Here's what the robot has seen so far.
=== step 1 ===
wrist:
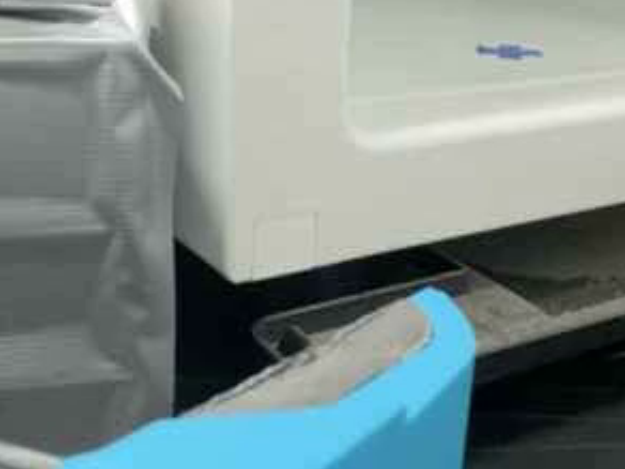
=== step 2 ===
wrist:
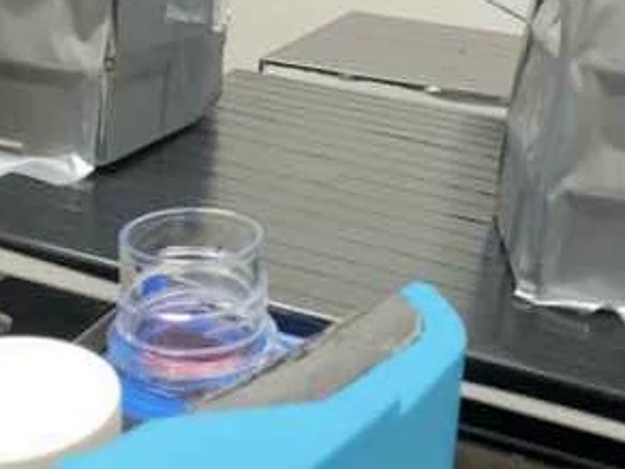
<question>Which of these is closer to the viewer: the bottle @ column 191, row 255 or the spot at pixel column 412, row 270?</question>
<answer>bottle @ column 191, row 255</answer>
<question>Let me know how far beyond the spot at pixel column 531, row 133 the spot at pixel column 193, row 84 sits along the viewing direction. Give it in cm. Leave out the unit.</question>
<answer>10.6</answer>
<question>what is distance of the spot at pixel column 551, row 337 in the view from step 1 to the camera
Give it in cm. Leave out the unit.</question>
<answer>24.8</answer>
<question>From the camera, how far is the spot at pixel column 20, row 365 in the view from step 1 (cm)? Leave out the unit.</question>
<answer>20.3</answer>
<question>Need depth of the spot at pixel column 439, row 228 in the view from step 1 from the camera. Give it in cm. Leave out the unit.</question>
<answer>26.6</answer>
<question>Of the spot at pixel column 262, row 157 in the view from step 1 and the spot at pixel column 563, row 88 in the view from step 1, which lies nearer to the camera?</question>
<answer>spot at pixel column 262, row 157 in the view from step 1</answer>
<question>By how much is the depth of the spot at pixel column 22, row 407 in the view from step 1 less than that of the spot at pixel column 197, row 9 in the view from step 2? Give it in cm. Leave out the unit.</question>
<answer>16.6</answer>
